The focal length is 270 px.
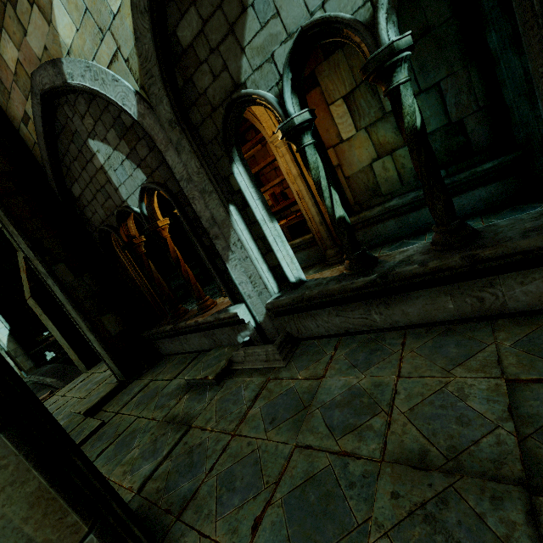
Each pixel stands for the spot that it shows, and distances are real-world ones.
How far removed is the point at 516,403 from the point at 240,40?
397 centimetres

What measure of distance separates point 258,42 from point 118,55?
2.10 metres

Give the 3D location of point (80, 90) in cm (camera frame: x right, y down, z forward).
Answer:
(-295, -279, 418)

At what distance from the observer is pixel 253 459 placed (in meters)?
2.51

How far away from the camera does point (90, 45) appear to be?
369cm

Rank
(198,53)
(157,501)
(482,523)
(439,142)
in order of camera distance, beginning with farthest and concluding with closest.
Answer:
(439,142)
(198,53)
(157,501)
(482,523)

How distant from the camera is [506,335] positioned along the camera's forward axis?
2373 millimetres

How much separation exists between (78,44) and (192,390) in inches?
207

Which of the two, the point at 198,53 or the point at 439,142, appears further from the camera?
the point at 439,142

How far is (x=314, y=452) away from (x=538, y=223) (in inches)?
105

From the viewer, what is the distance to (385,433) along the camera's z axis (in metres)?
2.10

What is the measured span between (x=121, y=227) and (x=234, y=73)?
11.9 feet

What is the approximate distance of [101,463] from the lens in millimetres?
3689

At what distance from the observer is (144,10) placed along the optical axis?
9.93ft

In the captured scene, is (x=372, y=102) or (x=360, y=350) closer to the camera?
(x=360, y=350)

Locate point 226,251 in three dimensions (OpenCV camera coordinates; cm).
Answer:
(-68, -30, 409)

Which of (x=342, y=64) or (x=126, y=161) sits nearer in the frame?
(x=126, y=161)

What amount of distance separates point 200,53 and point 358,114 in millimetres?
3840

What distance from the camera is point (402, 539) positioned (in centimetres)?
149

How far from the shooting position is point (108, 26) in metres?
3.43

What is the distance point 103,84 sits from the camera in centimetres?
379

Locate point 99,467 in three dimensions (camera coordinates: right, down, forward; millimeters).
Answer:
(-2298, 2615, 3631)

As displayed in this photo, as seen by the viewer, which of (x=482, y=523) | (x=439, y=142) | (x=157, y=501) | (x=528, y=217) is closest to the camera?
(x=482, y=523)
